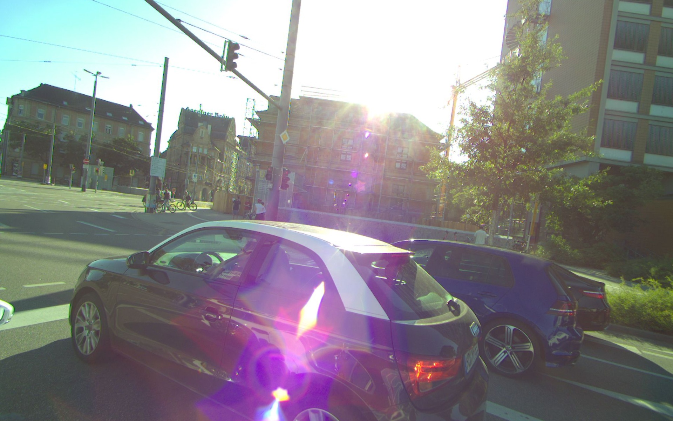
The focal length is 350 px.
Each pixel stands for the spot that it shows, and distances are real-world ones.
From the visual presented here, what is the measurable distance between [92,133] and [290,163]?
65.1 metres

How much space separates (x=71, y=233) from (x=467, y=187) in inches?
483

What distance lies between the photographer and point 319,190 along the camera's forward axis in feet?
123

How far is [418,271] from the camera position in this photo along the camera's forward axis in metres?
2.62

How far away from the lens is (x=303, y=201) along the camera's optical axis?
126 feet

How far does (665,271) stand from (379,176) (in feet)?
82.5

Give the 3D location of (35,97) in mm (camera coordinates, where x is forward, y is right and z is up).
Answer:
(70474, -61539, 23951)

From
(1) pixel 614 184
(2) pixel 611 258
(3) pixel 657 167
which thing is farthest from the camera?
(3) pixel 657 167

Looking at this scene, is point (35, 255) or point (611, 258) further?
point (611, 258)

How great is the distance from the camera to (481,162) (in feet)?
30.0

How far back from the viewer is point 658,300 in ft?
26.6

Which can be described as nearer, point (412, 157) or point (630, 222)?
point (630, 222)

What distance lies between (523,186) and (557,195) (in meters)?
0.83

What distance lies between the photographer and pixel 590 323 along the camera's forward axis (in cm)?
588

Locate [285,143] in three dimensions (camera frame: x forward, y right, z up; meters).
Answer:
(13.74, -2.09, 2.92)

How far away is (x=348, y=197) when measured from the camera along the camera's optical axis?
37.7 metres

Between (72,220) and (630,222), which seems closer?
(72,220)

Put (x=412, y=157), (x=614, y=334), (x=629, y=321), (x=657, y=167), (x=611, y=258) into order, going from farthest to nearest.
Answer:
(x=412, y=157) > (x=657, y=167) > (x=611, y=258) > (x=629, y=321) > (x=614, y=334)

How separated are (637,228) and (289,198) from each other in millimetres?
26465

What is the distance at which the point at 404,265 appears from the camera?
8.17 feet

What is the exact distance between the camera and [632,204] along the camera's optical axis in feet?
71.5

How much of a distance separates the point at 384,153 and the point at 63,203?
1119 inches

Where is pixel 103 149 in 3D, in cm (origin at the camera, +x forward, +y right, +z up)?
(7191, -4868, 1415)
